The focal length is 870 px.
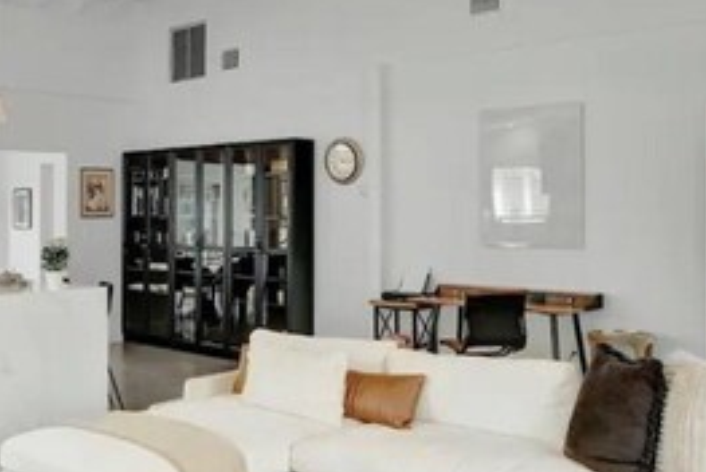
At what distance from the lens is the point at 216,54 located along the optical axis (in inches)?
347

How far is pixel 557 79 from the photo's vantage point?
662 cm

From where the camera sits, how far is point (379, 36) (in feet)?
24.8

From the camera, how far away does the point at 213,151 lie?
8.59 m

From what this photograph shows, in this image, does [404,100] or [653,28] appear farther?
[404,100]

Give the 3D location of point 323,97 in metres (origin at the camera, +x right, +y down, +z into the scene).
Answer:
(-0.29, -1.25, 7.92)

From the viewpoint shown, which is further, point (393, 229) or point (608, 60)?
point (393, 229)

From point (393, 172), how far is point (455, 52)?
1.13 meters

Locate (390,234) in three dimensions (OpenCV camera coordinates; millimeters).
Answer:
(302, -6, 7573)

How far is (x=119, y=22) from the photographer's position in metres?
9.45

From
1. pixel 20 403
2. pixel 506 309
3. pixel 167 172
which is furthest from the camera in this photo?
pixel 167 172

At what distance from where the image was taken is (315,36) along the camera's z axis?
8.00 meters

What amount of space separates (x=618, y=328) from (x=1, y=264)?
8001mm

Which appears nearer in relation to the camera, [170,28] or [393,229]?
[393,229]

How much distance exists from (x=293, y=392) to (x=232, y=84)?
205 inches

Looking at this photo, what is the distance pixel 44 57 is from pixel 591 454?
24.0 feet

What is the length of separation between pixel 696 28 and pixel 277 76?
3.75m

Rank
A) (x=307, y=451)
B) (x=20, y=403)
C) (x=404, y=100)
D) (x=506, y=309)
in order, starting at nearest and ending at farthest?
(x=307, y=451) → (x=20, y=403) → (x=506, y=309) → (x=404, y=100)

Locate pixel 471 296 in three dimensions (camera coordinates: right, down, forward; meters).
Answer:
(0.78, 0.41, 5.93)

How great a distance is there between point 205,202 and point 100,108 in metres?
1.70

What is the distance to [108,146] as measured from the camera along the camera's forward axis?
933 centimetres

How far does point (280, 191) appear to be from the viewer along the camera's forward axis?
8109 mm

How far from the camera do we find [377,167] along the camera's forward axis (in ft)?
24.7
